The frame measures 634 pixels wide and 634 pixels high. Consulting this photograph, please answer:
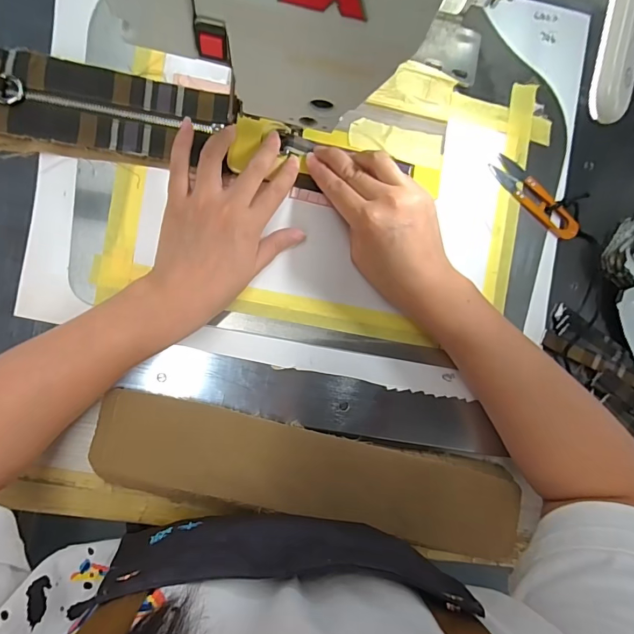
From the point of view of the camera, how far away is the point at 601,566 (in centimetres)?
27.2

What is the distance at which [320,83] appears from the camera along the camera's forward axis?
252 mm

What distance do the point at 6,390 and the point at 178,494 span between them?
0.154 m

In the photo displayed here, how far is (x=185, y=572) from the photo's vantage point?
0.791ft

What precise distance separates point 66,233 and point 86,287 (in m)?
0.048

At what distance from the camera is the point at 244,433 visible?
339 mm

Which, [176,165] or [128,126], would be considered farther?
[128,126]

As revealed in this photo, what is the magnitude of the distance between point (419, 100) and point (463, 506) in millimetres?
366

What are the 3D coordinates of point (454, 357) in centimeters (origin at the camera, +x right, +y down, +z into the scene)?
(11.6, 3.5, 36.0)

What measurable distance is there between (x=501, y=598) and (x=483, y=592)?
1.7 cm

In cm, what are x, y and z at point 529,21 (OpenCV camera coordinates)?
(20.2, -28.2, 42.4)

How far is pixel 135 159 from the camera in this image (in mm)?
349

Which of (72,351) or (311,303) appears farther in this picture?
(311,303)

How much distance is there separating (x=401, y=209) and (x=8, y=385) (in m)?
0.308

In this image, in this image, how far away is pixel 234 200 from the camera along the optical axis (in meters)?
0.323

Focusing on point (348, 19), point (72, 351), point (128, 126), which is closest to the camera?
point (348, 19)

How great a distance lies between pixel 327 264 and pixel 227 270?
0.096 m

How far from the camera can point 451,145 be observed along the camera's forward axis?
0.407 metres

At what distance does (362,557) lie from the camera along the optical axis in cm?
26.8

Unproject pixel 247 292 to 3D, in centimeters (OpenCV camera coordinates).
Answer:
(-6.1, -2.0, 35.8)

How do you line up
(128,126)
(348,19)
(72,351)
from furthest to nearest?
(128,126), (72,351), (348,19)

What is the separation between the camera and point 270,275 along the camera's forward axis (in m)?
0.366

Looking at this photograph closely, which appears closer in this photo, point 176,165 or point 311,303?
point 176,165
